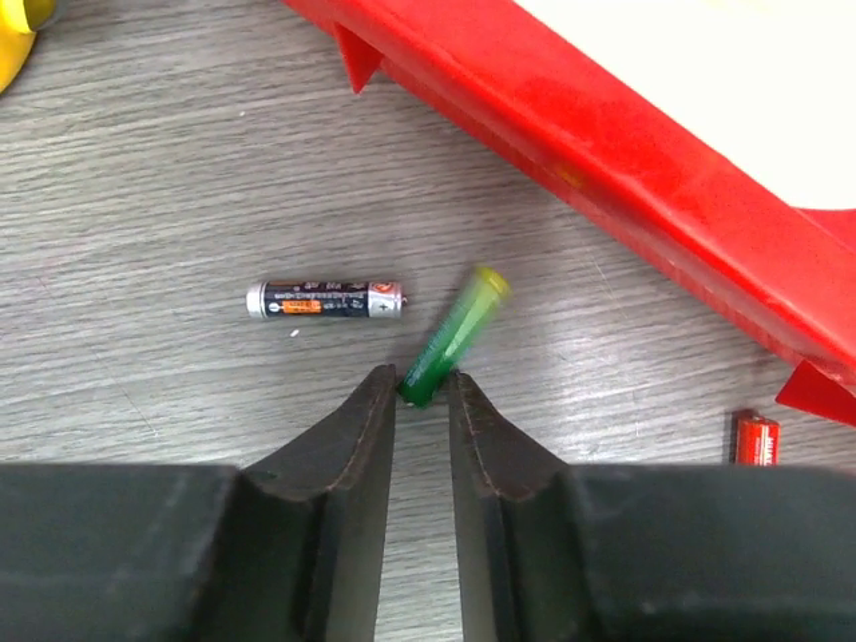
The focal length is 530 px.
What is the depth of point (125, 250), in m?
0.15
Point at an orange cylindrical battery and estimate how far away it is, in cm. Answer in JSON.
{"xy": [756, 431], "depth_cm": 14.7}
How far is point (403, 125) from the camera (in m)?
0.15
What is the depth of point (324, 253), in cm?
15.1
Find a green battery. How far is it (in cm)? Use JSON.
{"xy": [486, 290], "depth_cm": 14.7}
